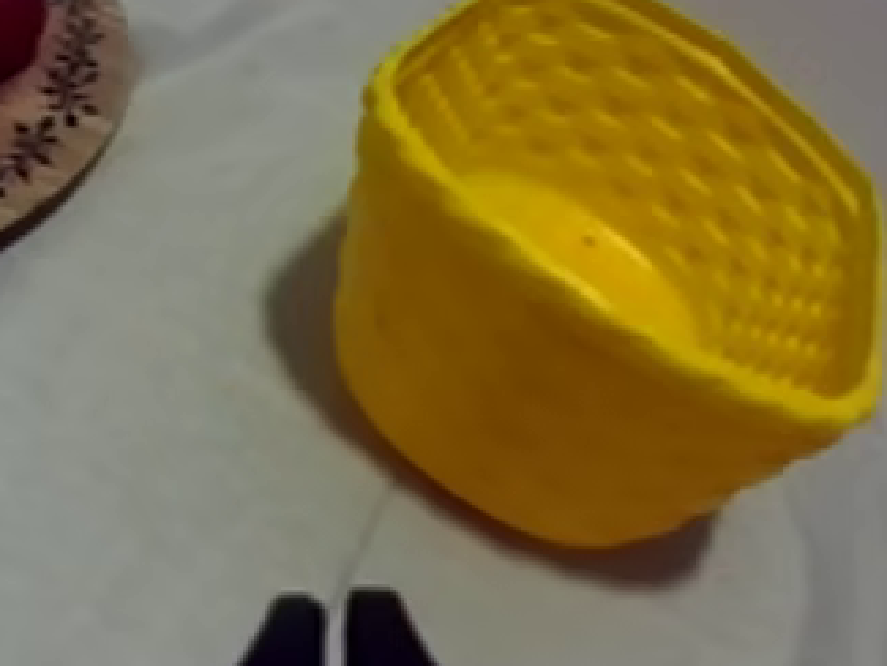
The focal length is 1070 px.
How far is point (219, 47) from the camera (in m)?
0.47
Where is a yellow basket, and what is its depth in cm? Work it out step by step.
Location: (604, 413)
Edge pixels: (382, 62), (785, 466)
Size in the image = sqrt((785 - 382)^2 + (466 - 62)^2) = 571 px
Physical size ≈ 16.5 cm
Depth = focal length * physical size / size in the image = 1070 * 16.5 / 571 = 30.9 cm
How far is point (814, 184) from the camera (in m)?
0.41
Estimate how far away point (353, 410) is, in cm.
35.3
